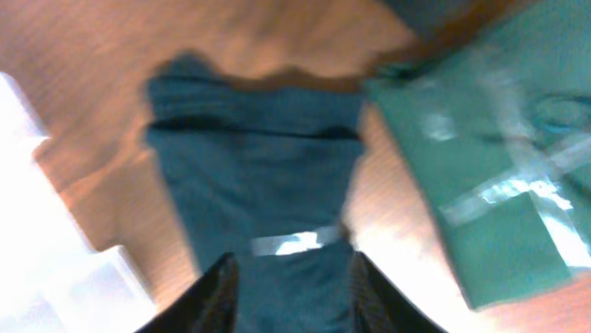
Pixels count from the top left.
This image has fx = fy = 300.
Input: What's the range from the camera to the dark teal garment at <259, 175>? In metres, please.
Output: 0.227
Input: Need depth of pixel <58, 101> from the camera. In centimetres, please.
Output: 23.5
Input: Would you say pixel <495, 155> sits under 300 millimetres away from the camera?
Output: yes
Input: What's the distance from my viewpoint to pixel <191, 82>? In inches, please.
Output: 8.8
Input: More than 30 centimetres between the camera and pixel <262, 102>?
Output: no
